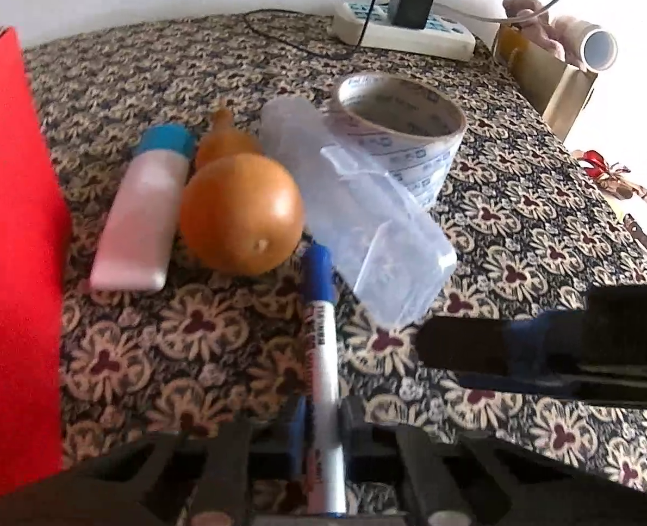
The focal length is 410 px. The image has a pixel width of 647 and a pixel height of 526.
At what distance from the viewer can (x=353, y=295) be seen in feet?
0.67

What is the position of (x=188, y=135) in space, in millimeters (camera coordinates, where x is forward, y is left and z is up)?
(251, 89, 86)

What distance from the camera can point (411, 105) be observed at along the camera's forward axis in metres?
0.26

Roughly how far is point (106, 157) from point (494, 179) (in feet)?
0.94

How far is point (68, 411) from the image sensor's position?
0.15 metres

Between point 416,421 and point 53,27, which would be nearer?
point 416,421

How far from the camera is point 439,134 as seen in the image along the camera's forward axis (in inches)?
9.77

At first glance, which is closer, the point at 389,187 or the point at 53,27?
the point at 389,187

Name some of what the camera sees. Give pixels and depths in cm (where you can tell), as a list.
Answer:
- orange gourd (241, 212): 16.3 cm
- clear plastic container (363, 215)
- paper bag (553, 79): 39.5 cm
- patterned cloth (510, 227): 25.7 cm
- blue cap (319, 275)
- black charger (406, 19): 39.2 cm

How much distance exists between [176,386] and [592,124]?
880 mm

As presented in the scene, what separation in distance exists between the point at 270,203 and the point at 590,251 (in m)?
0.24

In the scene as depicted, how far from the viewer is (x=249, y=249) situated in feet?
0.55

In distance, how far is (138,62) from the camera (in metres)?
0.36

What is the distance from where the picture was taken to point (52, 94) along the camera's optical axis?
31.3 cm

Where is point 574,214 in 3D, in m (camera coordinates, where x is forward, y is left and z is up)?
(0.281, -0.201, 0.044)

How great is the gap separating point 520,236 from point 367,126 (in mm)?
131

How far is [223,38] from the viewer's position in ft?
1.33
